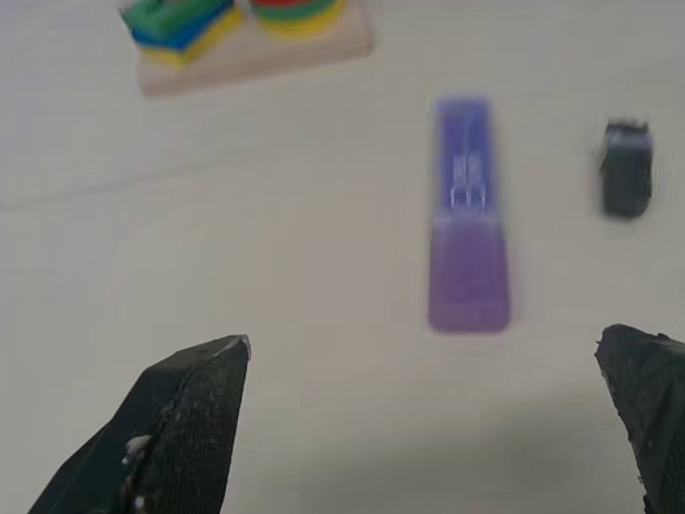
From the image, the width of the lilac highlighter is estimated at 0.9 inches.
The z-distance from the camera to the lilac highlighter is 6.6 inches.
